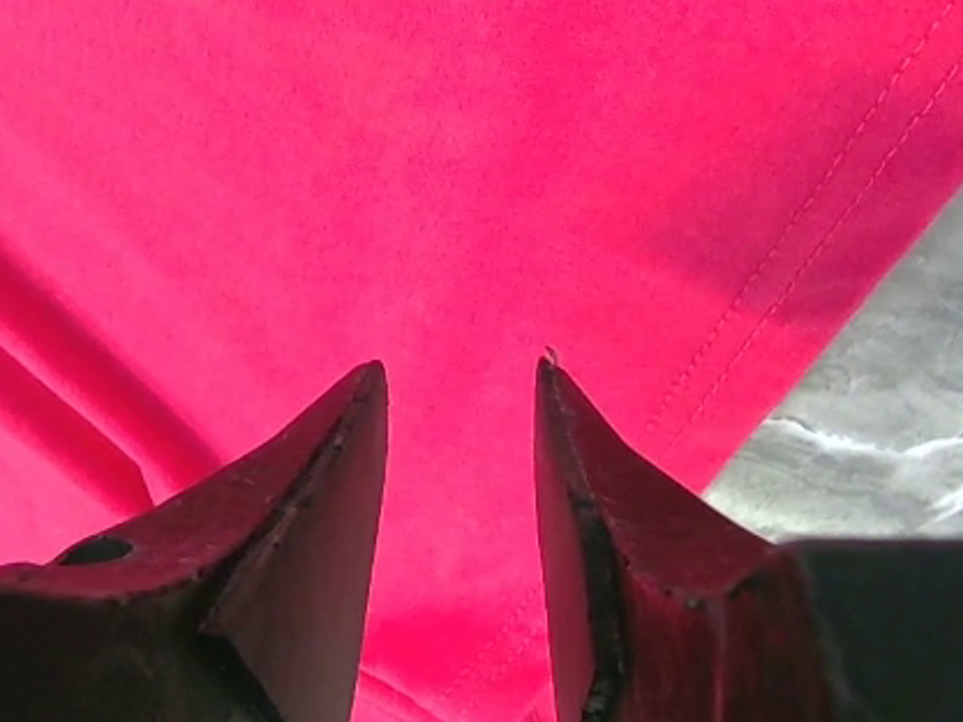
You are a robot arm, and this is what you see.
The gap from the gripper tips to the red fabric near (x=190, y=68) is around 0.087 m.
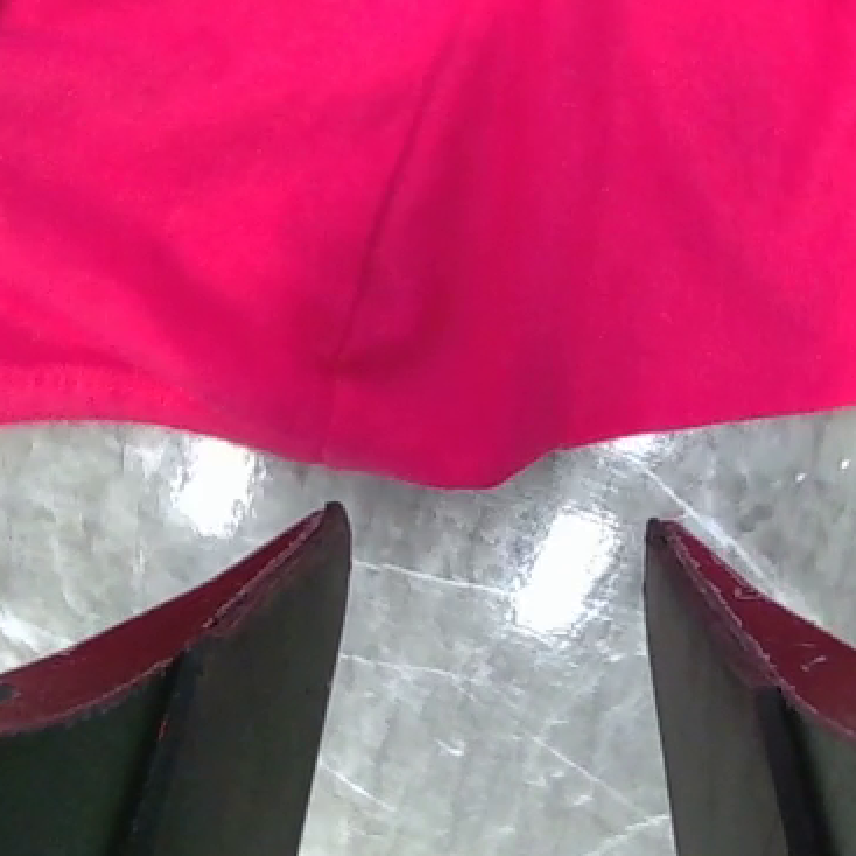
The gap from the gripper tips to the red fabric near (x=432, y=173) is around 0.076 m.
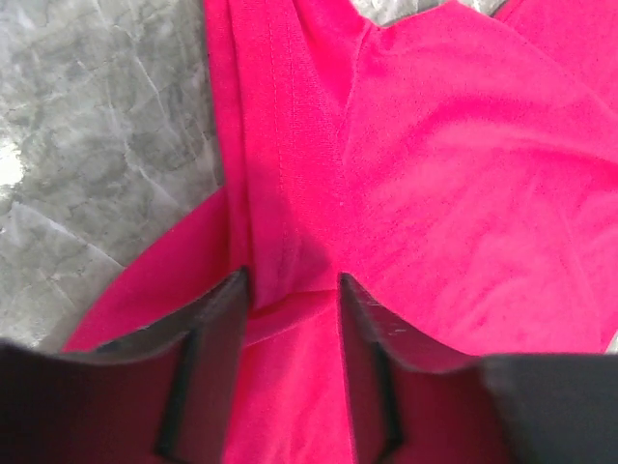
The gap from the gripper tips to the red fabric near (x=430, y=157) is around 0.123 m.
